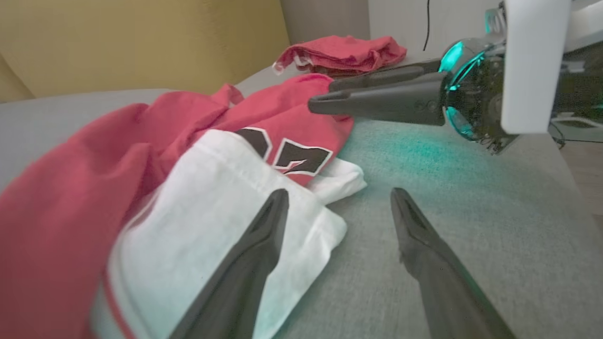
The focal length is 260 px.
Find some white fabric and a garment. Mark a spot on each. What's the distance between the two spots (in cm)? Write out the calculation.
White fabric: pixel (176, 240), depth ≈ 12.8 cm
Garment: pixel (334, 55), depth ≈ 33.0 cm
Gap across the image ≈ 20.2 cm
Depth gap = 33.0 - 12.8 = 20.2 cm
Straight-line distance = √(gap across the image² + depth gap²) = √(20.2² + 20.2²) = 28.6 cm
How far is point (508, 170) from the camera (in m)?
0.203
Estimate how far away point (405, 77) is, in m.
0.188
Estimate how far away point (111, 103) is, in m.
0.545
